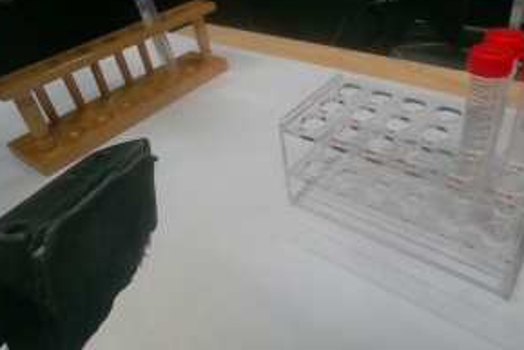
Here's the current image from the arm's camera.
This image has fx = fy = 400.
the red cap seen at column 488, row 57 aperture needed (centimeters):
2
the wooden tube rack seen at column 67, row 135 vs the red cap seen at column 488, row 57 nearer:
red cap
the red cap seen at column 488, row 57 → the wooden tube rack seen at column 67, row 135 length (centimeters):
37
